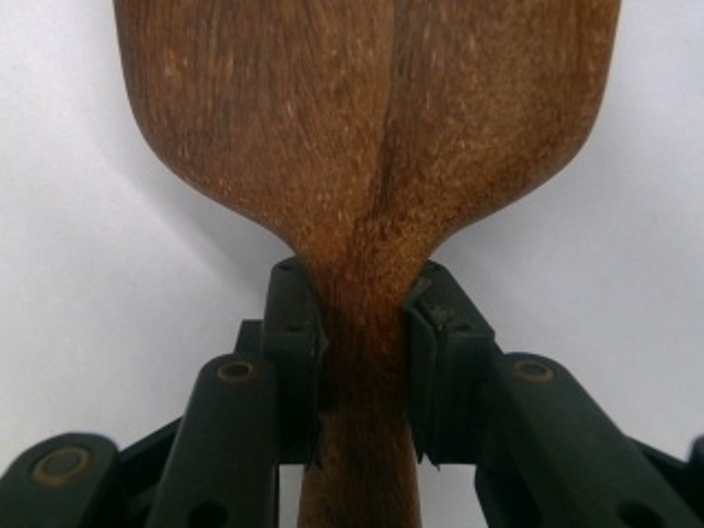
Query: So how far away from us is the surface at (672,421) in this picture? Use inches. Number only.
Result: 4.9
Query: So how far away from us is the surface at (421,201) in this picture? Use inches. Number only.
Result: 2.6
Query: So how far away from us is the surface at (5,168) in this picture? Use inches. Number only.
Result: 4.0
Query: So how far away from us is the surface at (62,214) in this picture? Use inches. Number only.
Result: 4.1
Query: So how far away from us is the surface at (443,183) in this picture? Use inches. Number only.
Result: 2.6
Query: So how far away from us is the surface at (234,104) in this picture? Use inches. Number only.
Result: 2.5
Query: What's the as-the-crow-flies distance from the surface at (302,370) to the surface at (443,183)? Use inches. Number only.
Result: 1.3
